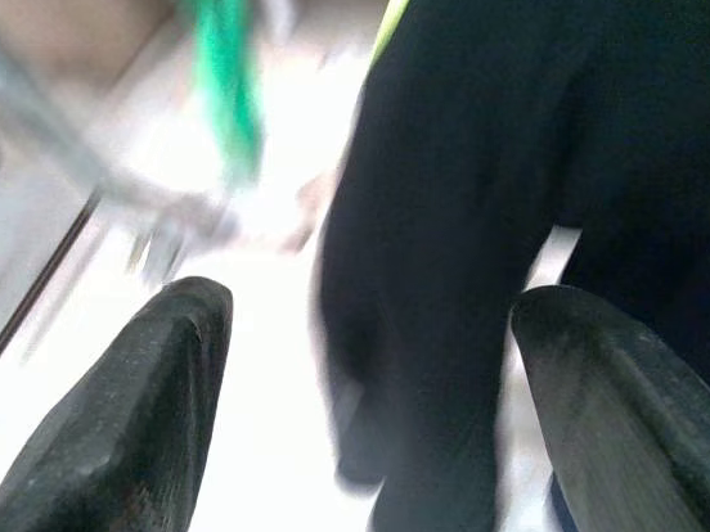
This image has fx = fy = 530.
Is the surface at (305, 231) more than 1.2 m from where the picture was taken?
no

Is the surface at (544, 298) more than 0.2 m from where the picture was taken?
no

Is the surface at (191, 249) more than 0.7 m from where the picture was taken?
yes

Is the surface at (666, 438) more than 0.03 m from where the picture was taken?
yes

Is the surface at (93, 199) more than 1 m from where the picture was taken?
no

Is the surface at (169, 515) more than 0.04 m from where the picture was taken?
yes

